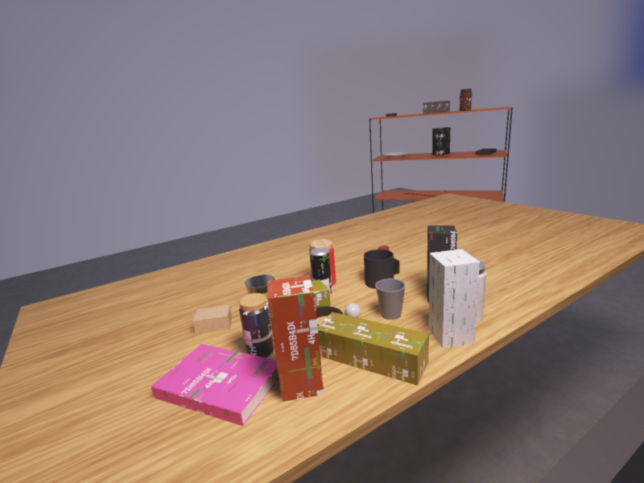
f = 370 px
Input: the depth at the box at (374, 347)? I need it in centimeters. Roughly is fine. Just the number.
Output: 69
Input: If I'm looking through this camera, how far away is the mug at (377, 266)? I need it in centimeters. Roughly is fine. Just the number.
Output: 102
Input: What's the camera depth reading for the spot at (241, 272)? I need it in centimeters. Roughly is fine. Just the number.
Output: 124
Input: Compared with the spot at (198, 311), is the spot at (468, 377) closer to the camera?
Output: No.
Input: In this picture, how far from the camera is the spot at (565, 252)? I need it in centimeters. Roughly is fine. Just the number.
Output: 117
Input: Please report the distance between the lens and the spot at (534, 458). I need it in centimeters. Roughly is fine. Just the number.
Output: 153
Input: Am I right that the spot at (294, 270) is closer to the camera than the spot at (406, 363), or not?
Output: No.
